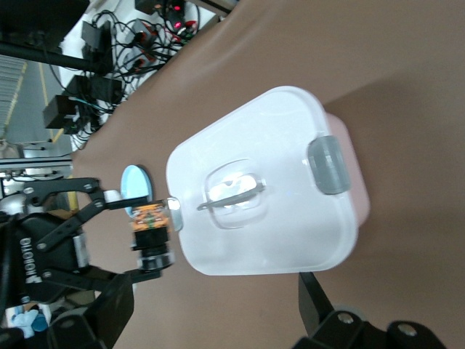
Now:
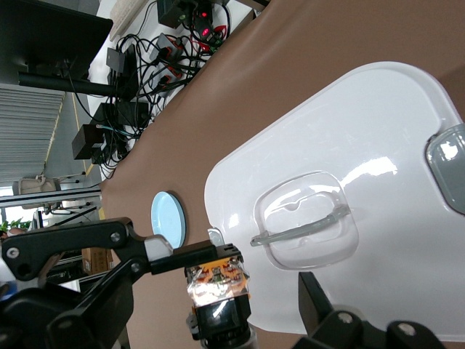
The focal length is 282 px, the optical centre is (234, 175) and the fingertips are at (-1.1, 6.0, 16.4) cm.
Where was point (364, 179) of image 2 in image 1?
[274, 167]
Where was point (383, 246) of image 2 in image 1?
[282, 212]
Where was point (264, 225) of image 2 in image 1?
[209, 196]
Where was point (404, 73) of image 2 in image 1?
[300, 97]
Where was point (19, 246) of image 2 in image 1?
[33, 187]
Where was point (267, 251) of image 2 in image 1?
[211, 216]
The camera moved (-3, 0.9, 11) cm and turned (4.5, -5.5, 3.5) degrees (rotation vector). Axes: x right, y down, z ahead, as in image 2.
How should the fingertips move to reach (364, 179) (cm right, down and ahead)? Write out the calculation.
In image 1: (274, 167)
Lens distortion: small
Corrected for the turn = (274, 167) rotated by (-4.5, 5.5, -3.5) degrees = (302, 186)
Shift in x = 302 - 364 = -62 px
Pixels from centre = 302 - 234 = 68 px
Depth = (focal length × move right - pixels from centre × move ahead) / shift = (282 × (-3) - 68 × 11) / (-62) = (-846 - 748) / (-62) = -1594 / (-62) = 25.7 cm
Right of the camera = (x - centre x) × depth / focal length = (364 - 234) × 25.7 / 282 = 11.8 cm
Down from the camera = (y - centre y) × depth / focal length = (179 - 175) × 25.7 / 282 = 0.4 cm
From the fingertips = (right, down, depth) - fingertips = (11.8, 0.4, 25.7) - (-1.1, 6.0, 16.4) = (12.9, -5.6, 9.3) cm
Between the fingers? no
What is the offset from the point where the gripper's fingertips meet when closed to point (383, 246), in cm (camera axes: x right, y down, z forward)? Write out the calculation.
In image 1: (282, 212)
Lens distortion: small
Corrected for the turn = (282, 212) rotated by (-4.5, 5.5, -3.5) degrees = (314, 232)
Shift in x = 314 - 383 = -69 px
Pixels from centre = 314 - 234 = 80 px
Depth = (focal length × move right - pixels from centre × move ahead) / shift = (282 × (-3) - 80 × 11) / (-69) = (-846 - 880) / (-69) = -1726 / (-69) = 25.0 cm
Right of the camera = (x - centre x) × depth / focal length = (383 - 234) × 25.0 / 282 = 13.2 cm
Down from the camera = (y - centre y) × depth / focal length = (246 - 175) × 25.0 / 282 = 6.3 cm
From the fingertips = (right, down, depth) - fingertips = (13.2, 6.3, 25.0) - (-1.1, 6.0, 16.4) = (14.3, 0.3, 8.6) cm
Between the fingers? no
